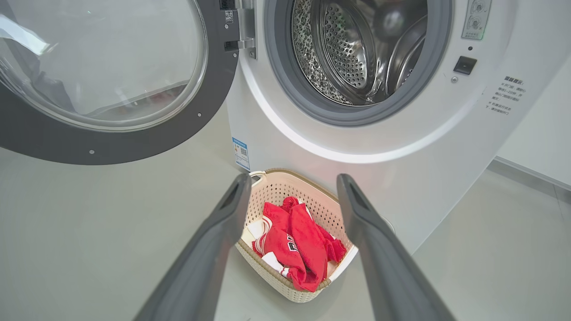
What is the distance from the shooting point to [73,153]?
337 millimetres

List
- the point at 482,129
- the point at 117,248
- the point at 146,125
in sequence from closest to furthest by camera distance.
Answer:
the point at 482,129
the point at 146,125
the point at 117,248

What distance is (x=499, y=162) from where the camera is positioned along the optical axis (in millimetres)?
802

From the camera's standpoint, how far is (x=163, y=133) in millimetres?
412

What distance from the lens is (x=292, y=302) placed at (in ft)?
1.465

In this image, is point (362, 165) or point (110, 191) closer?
point (362, 165)

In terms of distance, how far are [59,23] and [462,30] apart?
1.595ft

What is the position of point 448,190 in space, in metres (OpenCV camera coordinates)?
(0.272, 0.051, 0.355)

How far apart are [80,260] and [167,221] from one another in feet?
0.637

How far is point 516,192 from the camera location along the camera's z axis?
0.741 m

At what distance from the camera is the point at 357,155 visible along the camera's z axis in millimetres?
442

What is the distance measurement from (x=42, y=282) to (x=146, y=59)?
1.743ft

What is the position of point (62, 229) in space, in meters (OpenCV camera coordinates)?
(-0.566, 0.180, 0.536)

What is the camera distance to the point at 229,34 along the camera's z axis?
0.408 m

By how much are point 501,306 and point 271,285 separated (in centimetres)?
51.9

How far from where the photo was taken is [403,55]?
0.588 metres

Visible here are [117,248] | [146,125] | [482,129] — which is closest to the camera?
[482,129]

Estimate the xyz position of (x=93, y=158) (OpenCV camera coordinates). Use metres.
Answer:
(-0.320, -0.002, 0.360)

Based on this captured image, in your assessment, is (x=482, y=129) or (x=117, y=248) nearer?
(x=482, y=129)

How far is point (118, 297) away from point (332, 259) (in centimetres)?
44.7

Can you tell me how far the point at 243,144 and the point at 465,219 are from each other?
27.53 inches

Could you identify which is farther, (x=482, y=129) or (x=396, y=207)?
(x=396, y=207)

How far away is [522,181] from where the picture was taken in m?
0.788
